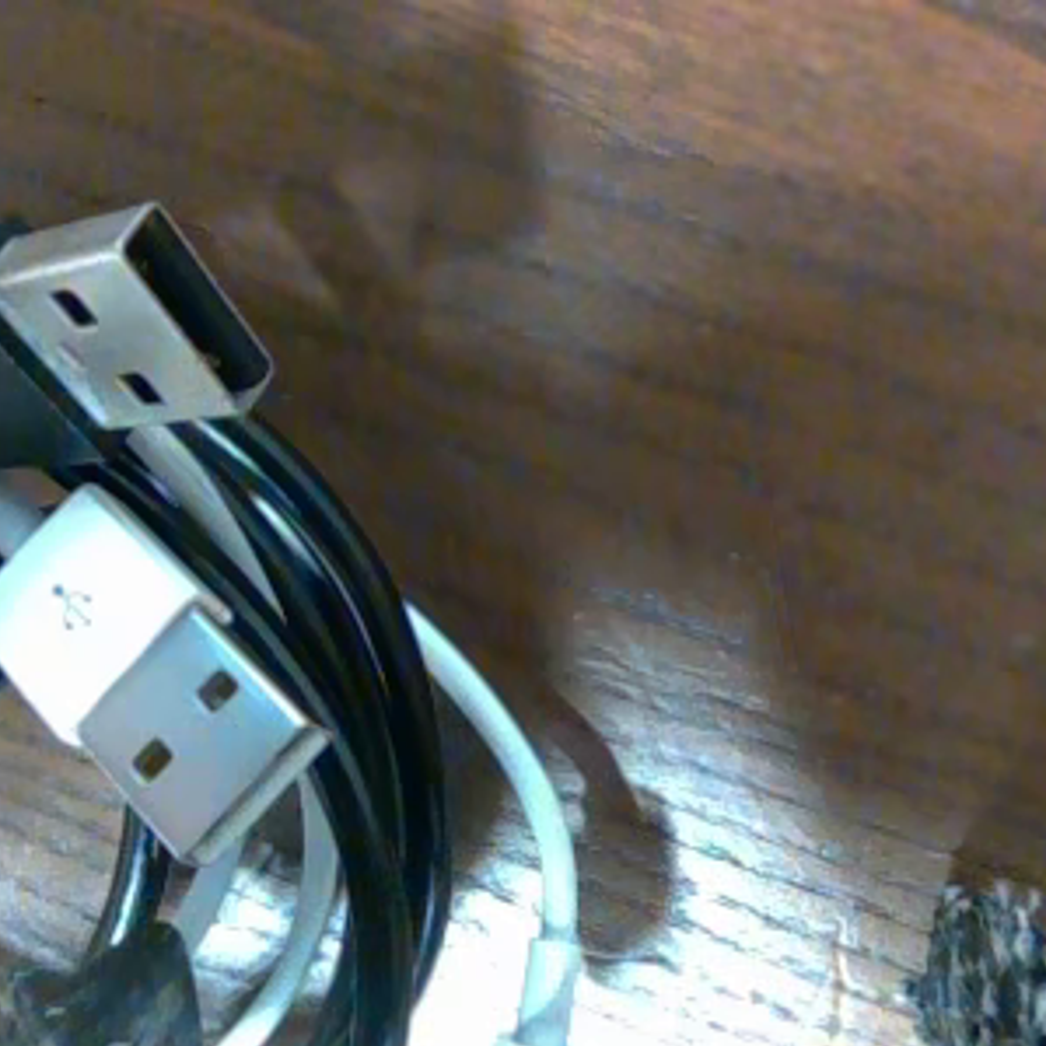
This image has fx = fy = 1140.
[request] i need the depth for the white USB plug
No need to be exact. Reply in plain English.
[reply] The estimated depth of the white USB plug from the camera is 80 millimeters.
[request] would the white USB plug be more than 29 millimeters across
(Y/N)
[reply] N
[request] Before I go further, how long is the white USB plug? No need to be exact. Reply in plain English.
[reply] At full length, the white USB plug measures close to 25 millimeters.
